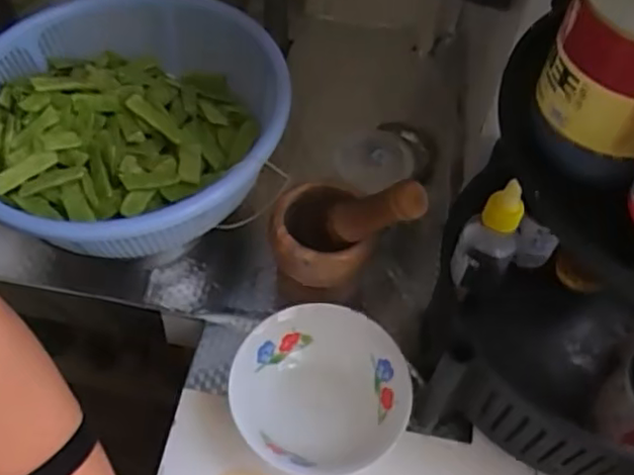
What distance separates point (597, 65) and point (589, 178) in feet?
0.262

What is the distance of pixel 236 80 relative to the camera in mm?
647

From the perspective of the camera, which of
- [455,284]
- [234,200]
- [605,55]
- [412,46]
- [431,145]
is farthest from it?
[412,46]

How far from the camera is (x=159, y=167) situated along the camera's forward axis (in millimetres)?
581

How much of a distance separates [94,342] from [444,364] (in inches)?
26.60

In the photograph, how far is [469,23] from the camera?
2.970ft

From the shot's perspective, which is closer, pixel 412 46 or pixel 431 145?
pixel 431 145

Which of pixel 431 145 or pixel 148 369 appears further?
pixel 148 369

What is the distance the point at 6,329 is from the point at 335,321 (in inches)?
12.52

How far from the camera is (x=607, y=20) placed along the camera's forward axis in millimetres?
308

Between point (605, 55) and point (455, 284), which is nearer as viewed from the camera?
point (605, 55)

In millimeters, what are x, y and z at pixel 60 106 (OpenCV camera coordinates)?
(-244, -125, 598)

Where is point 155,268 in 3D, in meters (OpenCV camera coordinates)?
(-0.169, 0.032, 0.666)

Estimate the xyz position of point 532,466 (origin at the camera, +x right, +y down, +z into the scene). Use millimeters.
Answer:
(185, 197, 563)

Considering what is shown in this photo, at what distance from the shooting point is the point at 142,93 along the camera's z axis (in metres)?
0.627

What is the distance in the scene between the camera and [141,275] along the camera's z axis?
659 mm

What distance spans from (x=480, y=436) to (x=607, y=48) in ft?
1.259

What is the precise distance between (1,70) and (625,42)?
55.2cm

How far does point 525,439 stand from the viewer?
1.713ft

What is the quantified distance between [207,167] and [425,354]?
0.278 meters

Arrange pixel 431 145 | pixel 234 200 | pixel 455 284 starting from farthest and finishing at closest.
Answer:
pixel 431 145 → pixel 455 284 → pixel 234 200

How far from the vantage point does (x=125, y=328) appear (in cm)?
69.6

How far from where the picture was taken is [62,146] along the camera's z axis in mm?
575
